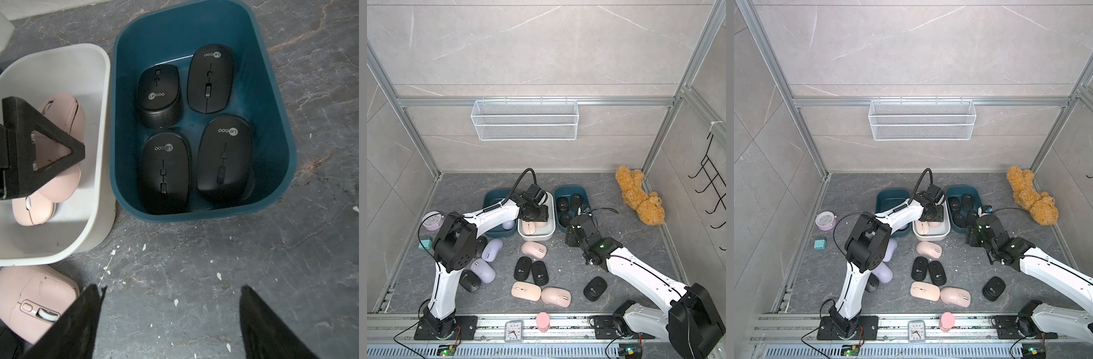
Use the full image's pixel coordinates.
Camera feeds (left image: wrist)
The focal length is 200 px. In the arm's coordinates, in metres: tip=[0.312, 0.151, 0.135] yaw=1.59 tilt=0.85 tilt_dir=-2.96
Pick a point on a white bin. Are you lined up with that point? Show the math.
White bin: pixel (25, 245)
Going straight down, the gripper lands at: (193, 278)
Offset right in the image ≈ -0.202 m
Offset up in the image ≈ 0.030 m
Image right, in the arm's axes = (cos(yaw), sin(yaw)) = (cos(1.59), sin(1.59)) = (-0.019, 1.000)
Image up, in the arm's axes = (-sin(yaw), cos(yaw)) = (-1.000, -0.019)
Move = offset right × image right + offset up × image up = -0.202 × (-0.019, 1.000) + 0.030 × (-1.000, -0.019) = (-0.026, -0.203) m
Target = tip + move = (0.312, 0.151) + (-0.026, -0.203) = (0.286, -0.052) m
Distance to move = √((-0.026)² + (-0.203)²) = 0.205 m
Lined up (within 0.02 m)? 0.205 ≥ 0.02, so no
